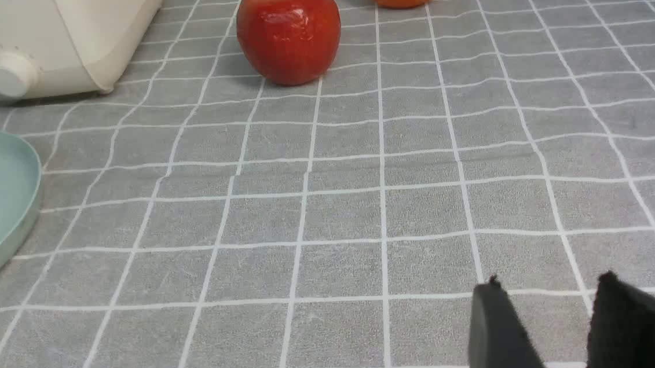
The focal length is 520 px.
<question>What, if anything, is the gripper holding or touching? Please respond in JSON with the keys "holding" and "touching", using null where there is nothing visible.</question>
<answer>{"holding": null, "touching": null}</answer>
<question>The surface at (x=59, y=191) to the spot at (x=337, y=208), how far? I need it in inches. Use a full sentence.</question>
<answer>Between the surface at (x=59, y=191) and the spot at (x=337, y=208), the distance is 7.6 in.</answer>
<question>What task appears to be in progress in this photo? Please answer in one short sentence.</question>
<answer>The gripper appears to be positioned over a tabletop with several objects, but the specific task is not clear.</answer>
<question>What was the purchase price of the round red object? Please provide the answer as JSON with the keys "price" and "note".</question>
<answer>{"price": null, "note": "The price cannot be determined from the photo."}</answer>
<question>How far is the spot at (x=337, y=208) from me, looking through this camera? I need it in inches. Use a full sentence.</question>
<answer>Relative to the camera, the spot at (x=337, y=208) sits at a depth of 12.5 in.</answer>
